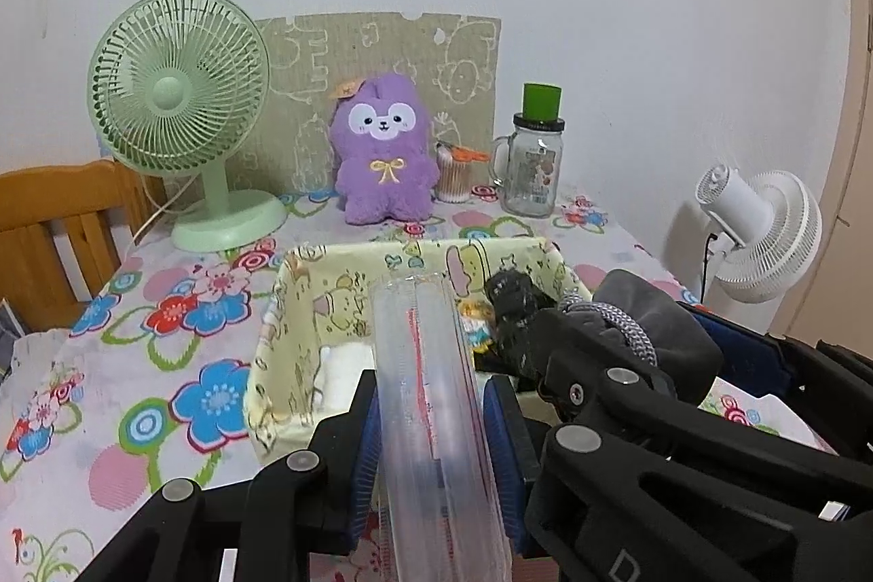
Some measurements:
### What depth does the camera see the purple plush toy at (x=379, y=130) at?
Roughly 528 mm

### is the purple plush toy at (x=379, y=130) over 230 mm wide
No

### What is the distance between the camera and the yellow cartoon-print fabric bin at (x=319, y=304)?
Roughly 304 mm

